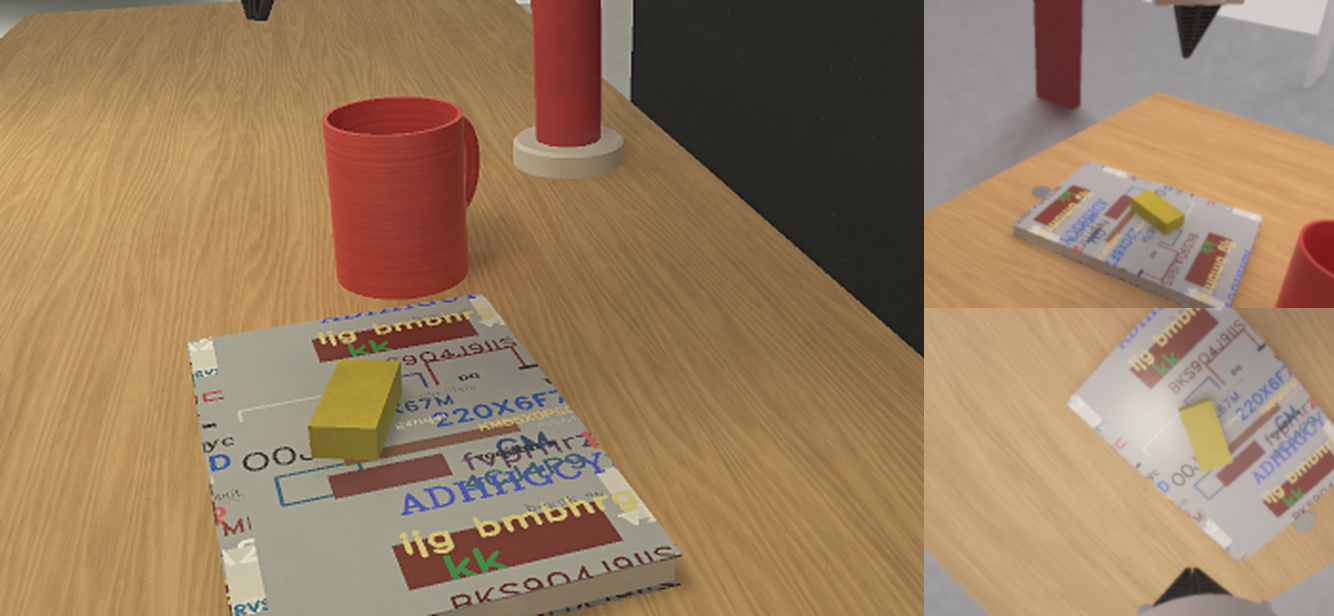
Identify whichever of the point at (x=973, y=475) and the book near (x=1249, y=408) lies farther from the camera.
point at (x=973, y=475)

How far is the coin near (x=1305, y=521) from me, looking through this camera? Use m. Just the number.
0.356

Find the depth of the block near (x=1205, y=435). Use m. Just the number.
0.310

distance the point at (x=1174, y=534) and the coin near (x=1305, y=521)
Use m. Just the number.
0.147

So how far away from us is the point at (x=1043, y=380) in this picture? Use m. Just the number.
0.345

